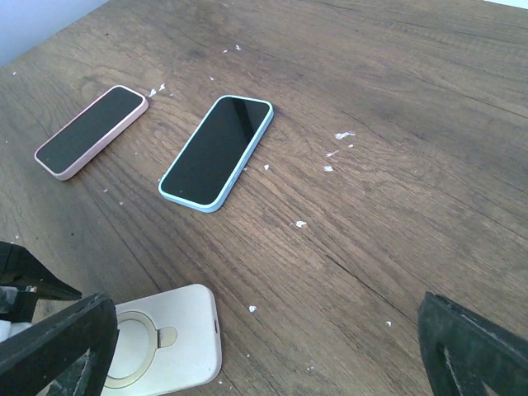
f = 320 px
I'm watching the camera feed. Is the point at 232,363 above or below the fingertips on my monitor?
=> below
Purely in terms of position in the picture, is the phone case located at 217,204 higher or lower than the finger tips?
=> higher
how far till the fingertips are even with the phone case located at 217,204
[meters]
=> 0.211
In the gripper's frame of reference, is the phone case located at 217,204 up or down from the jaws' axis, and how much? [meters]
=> down: 0.068
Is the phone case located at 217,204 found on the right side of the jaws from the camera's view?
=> nope
